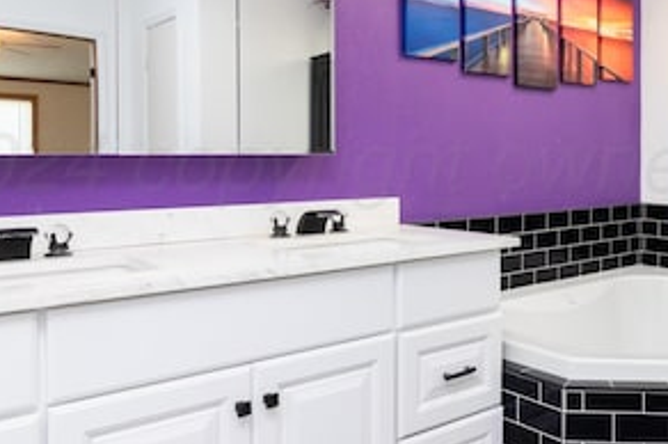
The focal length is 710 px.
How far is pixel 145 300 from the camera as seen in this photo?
154cm

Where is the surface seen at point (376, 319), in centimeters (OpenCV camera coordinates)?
(12, 25, 187)

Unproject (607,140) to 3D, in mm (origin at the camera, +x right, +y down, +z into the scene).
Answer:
(1305, -386, 3225)

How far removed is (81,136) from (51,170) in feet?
0.39

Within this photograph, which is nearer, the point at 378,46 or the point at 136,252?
the point at 136,252

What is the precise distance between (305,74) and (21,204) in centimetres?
86

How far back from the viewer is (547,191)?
3.02m

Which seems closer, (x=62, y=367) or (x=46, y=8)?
(x=62, y=367)

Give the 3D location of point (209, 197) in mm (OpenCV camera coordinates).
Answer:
(-350, -76, 2179)

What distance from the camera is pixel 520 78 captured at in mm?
2853

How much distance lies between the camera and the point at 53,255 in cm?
190

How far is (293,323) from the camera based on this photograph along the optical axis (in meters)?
1.74

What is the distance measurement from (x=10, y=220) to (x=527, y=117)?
1943mm

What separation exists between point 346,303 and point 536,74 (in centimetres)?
159

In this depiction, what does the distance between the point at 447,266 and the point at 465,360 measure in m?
0.29

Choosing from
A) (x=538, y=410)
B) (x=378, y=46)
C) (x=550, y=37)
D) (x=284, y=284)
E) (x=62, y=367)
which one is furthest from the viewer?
(x=550, y=37)

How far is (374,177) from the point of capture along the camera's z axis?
249 centimetres

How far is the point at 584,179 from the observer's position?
3150 millimetres

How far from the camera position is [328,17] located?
2.29 metres

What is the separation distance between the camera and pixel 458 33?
8.66ft

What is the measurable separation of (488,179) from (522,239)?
0.31 m

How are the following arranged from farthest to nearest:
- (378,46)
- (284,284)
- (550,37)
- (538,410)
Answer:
(550,37) → (378,46) → (538,410) → (284,284)

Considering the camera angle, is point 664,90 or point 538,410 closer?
point 538,410
